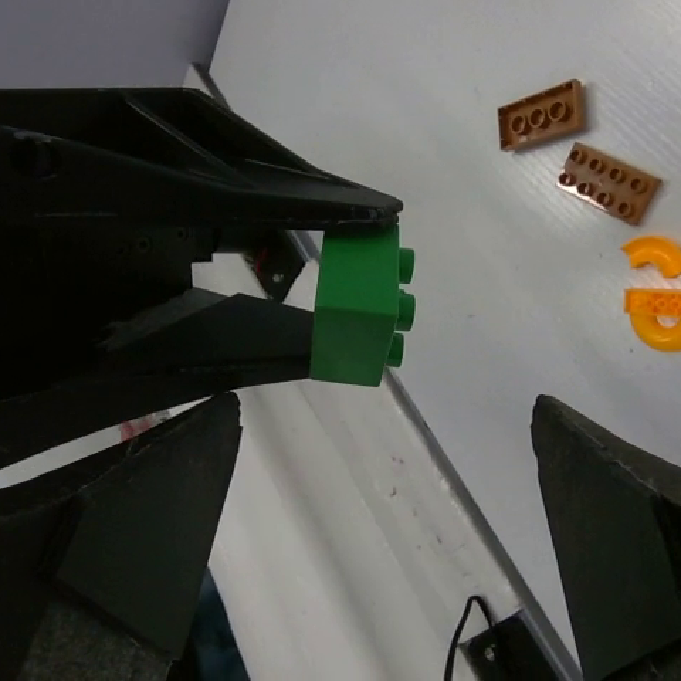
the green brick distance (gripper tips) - 3 cm
